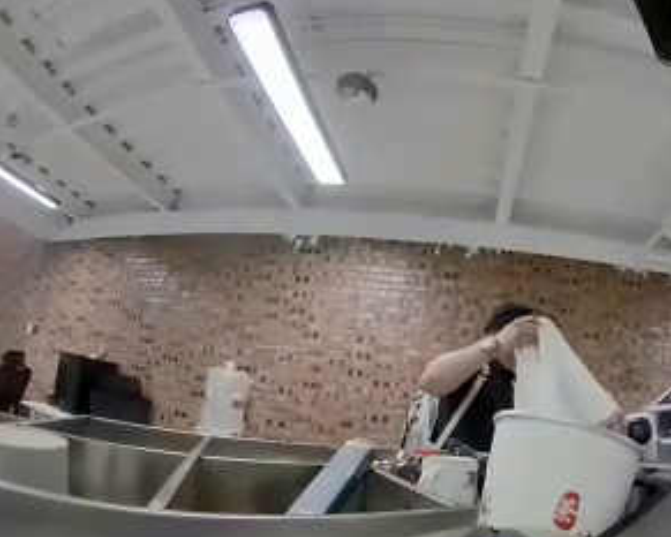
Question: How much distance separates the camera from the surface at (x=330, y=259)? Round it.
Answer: 2.8 m

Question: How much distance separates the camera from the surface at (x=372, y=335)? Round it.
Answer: 2.4 m

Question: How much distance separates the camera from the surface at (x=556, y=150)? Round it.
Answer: 1.9 m

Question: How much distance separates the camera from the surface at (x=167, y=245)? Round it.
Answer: 3.3 m

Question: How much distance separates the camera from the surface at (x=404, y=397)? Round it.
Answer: 2.2 m

